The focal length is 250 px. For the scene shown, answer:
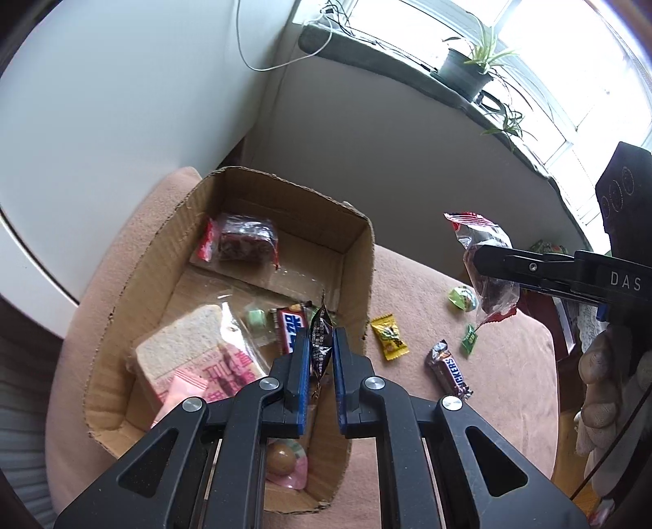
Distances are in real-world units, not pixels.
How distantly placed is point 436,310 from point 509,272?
0.663 feet

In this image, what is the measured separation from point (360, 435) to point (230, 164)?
0.77m

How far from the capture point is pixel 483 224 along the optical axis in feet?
0.46

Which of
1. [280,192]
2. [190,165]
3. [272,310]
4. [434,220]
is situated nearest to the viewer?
[272,310]

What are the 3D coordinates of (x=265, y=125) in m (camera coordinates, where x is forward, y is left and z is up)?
(0.601, 0.154, 0.404)

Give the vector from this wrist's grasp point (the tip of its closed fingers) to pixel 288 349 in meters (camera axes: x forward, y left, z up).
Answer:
(0.061, 0.025, -0.028)

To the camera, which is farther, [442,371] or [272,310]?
[442,371]

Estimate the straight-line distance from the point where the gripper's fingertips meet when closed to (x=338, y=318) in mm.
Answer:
106

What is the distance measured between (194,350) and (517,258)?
209 millimetres

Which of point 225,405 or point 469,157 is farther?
point 469,157

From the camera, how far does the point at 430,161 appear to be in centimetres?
60.4

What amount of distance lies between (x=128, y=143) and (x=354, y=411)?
0.28m

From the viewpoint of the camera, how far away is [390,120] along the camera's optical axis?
530mm

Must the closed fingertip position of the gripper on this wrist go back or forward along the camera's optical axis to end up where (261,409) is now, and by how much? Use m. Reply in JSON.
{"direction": "back", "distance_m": 0.064}

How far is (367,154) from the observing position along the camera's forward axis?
630 mm

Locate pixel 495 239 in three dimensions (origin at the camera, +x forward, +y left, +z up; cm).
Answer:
(13.0, -11.0, 2.0)

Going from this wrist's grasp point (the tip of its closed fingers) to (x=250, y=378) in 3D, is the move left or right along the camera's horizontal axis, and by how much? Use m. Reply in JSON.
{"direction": "left", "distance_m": 0.048}

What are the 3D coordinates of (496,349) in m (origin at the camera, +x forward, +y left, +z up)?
(0.310, -0.276, -0.123)

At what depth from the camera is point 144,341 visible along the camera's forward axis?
140 mm

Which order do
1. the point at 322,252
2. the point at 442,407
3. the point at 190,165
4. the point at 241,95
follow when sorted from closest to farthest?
1. the point at 442,407
2. the point at 322,252
3. the point at 190,165
4. the point at 241,95

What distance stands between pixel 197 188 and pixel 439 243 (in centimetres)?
87.0

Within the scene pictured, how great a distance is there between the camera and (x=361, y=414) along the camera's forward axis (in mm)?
69

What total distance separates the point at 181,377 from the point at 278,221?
0.610ft

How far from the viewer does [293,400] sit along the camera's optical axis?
0.07m

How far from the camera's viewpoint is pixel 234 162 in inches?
26.67

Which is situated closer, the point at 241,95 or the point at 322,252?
the point at 322,252

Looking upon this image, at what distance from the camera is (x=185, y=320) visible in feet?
0.53
